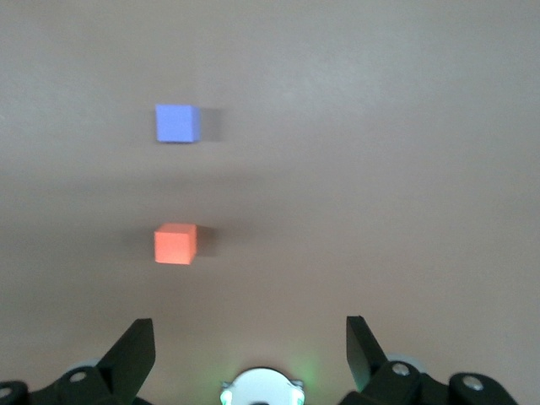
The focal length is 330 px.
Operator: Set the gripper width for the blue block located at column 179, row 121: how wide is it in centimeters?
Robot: 7.1 centimetres.
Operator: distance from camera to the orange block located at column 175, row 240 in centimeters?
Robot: 61.1 centimetres.
